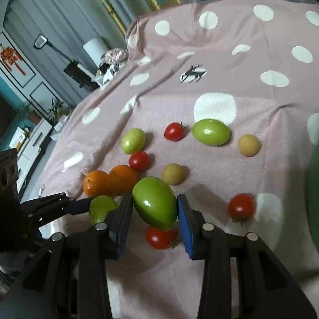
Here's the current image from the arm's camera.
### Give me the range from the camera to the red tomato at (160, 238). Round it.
approx. 0.13 m

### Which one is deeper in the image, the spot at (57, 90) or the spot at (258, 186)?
the spot at (57, 90)

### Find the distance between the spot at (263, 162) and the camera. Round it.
approx. 0.14 m

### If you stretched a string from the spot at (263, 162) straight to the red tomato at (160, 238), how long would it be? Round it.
approx. 0.14 m

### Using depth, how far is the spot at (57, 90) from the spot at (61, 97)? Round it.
approx. 0.16 m

